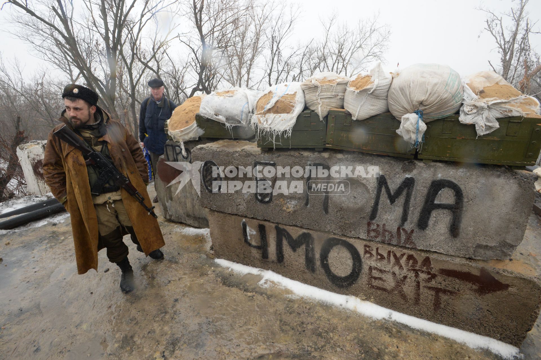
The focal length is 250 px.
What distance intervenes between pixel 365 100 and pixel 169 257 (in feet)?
9.64

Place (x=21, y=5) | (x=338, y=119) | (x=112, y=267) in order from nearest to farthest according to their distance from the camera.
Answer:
1. (x=338, y=119)
2. (x=112, y=267)
3. (x=21, y=5)

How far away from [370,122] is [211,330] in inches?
87.1

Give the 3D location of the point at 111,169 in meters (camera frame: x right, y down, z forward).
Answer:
(-1.54, -0.10, 2.38)

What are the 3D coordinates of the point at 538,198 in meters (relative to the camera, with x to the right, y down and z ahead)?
(5.07, 0.34, 4.66)

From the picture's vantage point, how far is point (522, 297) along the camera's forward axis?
5.87 feet

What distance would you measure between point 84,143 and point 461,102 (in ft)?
10.0

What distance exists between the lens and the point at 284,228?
2602mm

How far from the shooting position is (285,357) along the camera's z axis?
1.92 m

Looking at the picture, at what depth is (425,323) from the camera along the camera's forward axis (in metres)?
2.14

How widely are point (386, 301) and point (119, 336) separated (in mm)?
2410

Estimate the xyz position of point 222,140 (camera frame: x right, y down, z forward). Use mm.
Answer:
(-589, -488, 3037)

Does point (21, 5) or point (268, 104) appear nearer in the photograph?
point (268, 104)

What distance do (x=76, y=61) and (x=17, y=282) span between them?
602cm

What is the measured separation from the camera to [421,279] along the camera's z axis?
2.09 m

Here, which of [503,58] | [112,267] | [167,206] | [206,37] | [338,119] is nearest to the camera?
[338,119]

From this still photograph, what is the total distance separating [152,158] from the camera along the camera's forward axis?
4.45 metres

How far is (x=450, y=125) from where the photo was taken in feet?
5.71

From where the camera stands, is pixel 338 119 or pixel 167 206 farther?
pixel 167 206

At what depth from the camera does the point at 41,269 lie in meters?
3.12

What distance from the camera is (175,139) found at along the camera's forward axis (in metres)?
3.39

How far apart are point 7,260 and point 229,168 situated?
11.0 ft

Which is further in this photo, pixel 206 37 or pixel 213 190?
pixel 206 37
